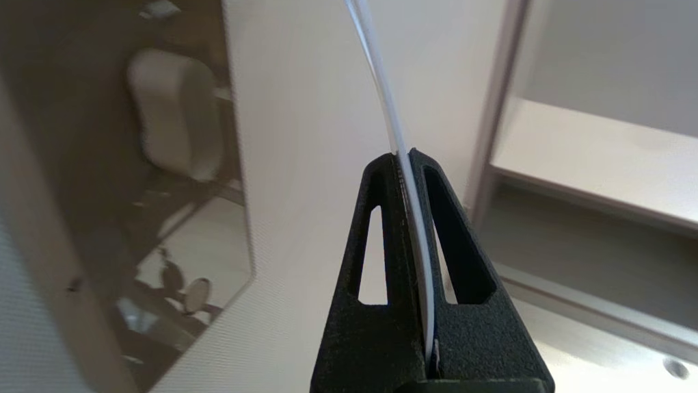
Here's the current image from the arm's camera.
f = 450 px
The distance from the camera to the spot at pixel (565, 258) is 128.6 centimetres.
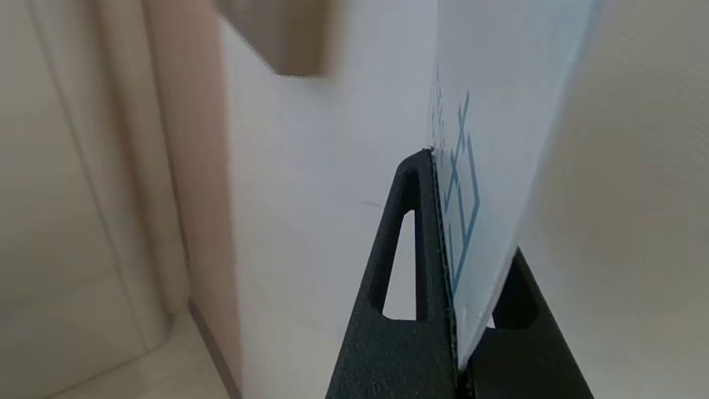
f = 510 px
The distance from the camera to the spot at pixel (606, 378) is 12.5 centimetres.
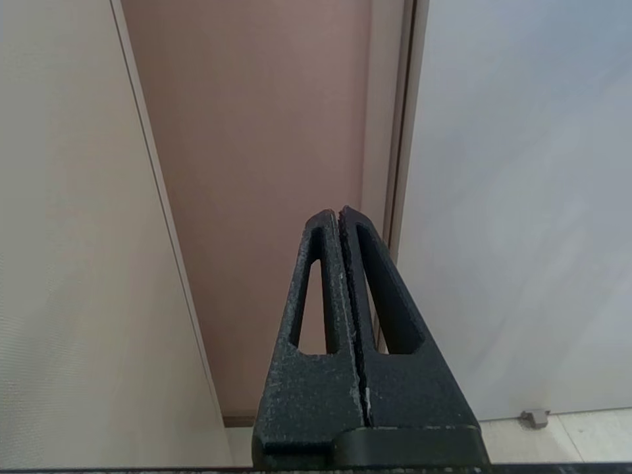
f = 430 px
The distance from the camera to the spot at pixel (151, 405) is 40.6 centimetres.
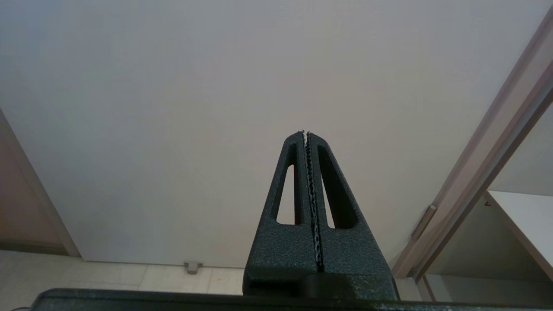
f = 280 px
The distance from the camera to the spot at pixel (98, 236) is 74.9 centimetres.
